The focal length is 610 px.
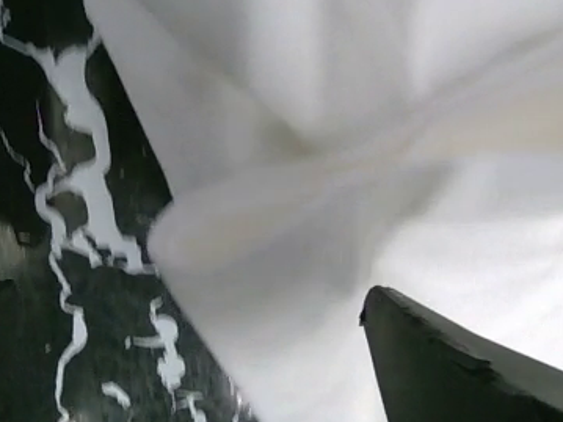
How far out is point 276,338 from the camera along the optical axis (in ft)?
0.601

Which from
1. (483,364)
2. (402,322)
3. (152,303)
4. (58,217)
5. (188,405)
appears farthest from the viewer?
(188,405)

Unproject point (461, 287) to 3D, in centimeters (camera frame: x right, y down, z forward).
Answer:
(5.2, 2.2, 18.5)

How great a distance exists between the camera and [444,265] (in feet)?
0.592

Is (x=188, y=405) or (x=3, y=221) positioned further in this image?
(x=188, y=405)

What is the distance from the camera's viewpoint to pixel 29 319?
16.6 centimetres

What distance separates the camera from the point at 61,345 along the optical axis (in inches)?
6.79

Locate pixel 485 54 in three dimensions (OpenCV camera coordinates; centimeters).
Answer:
(4.8, -3.8, 15.4)

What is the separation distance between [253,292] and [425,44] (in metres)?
0.079

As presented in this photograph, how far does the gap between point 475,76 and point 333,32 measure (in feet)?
0.126

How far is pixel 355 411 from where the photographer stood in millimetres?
196

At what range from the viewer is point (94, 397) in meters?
0.185

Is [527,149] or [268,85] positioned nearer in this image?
[268,85]

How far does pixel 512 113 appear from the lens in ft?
0.534

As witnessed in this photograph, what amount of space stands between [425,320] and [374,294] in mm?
37

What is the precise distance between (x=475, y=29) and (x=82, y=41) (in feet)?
0.300

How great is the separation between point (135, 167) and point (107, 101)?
0.060 ft

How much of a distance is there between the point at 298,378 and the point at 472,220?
0.229ft

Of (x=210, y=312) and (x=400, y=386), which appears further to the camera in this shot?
(x=210, y=312)

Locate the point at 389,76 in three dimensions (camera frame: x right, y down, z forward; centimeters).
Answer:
(2.5, -3.2, 15.1)

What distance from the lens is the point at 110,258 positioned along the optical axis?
16.1 centimetres

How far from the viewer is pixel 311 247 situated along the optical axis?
17.1 centimetres

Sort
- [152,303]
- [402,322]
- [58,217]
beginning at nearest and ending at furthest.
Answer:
[402,322] < [58,217] < [152,303]
